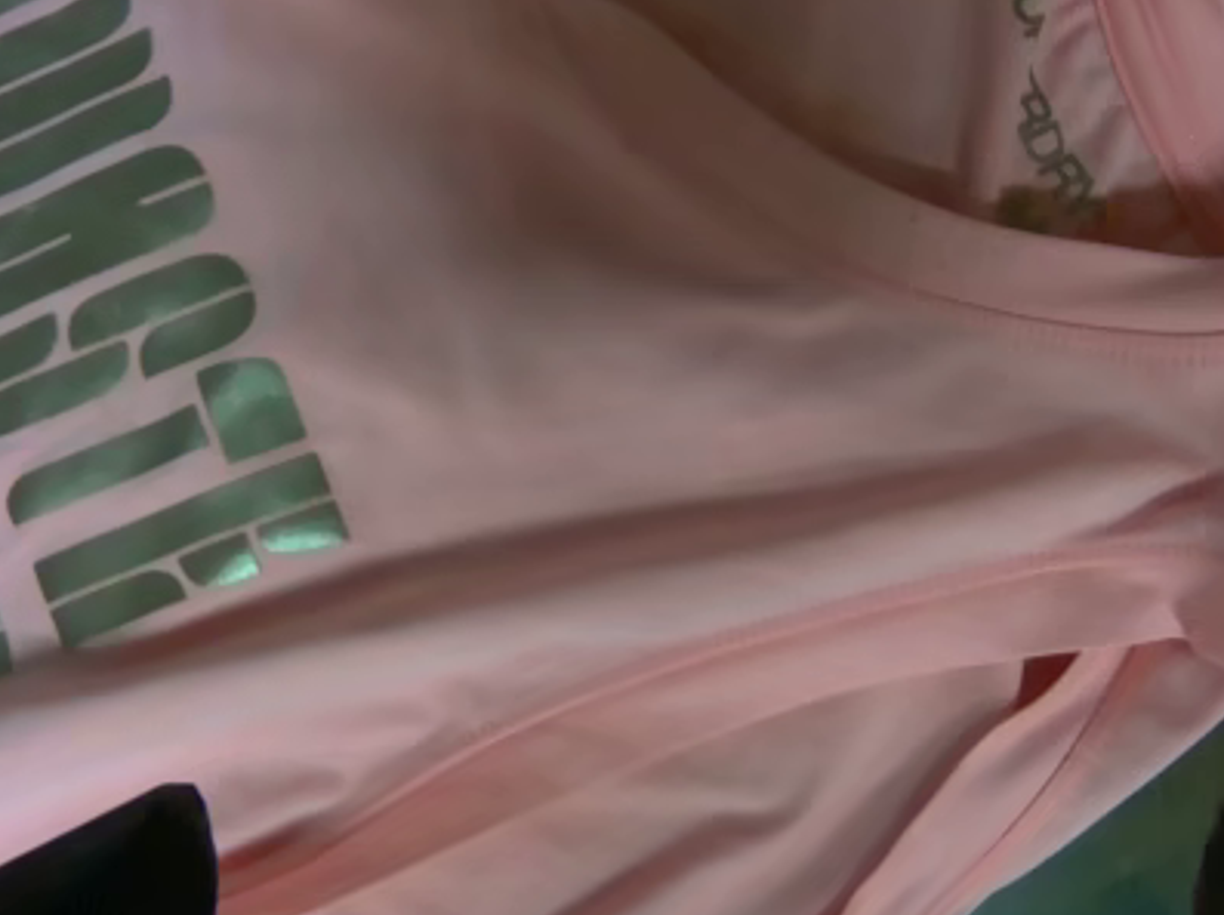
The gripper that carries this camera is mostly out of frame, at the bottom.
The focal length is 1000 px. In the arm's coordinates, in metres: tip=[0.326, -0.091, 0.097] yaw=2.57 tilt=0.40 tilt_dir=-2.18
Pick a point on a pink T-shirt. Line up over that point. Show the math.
Pink T-shirt: pixel (673, 402)
Where the gripper would land: (696, 669)
Gap right in the image ≈ -0.006 m
Gap up in the image ≈ 0.053 m
Image right, in the arm's axes = (cos(yaw), sin(yaw)) = (cos(2.57), sin(2.57)) = (-0.841, 0.541)
Image up, in the arm's axes = (-sin(yaw), cos(yaw)) = (-0.541, -0.841)
Move = gap right · image right + gap up · image up = -0.006 · (-0.841, 0.541) + 0.053 · (-0.541, -0.841) = (-0.024, -0.048) m
Target = tip + move = (0.326, -0.091) + (-0.024, -0.048) = (0.302, -0.139) m
Distance to move = √((-0.024)² + (-0.048)²) = 0.054 m
Lined up before the move (within 0.02 m)? 0.054 ≥ 0.02, so no
